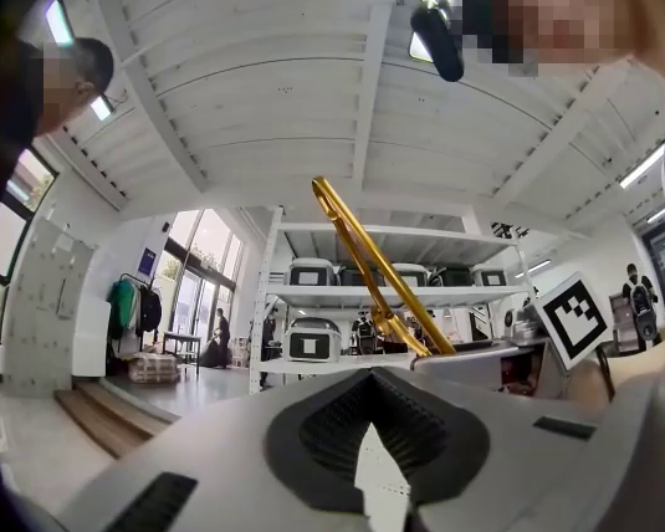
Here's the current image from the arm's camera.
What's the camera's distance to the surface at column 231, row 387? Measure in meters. The depth is 2.429 meters.
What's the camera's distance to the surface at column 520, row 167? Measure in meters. The depth is 1.408 meters.
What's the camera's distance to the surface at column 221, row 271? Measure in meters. The depth is 5.055 meters.
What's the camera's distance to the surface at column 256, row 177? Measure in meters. The depth is 2.081 meters.
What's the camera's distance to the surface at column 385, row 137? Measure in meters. The depth is 1.541 meters.
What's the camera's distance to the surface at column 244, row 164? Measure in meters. The depth is 1.914 meters.
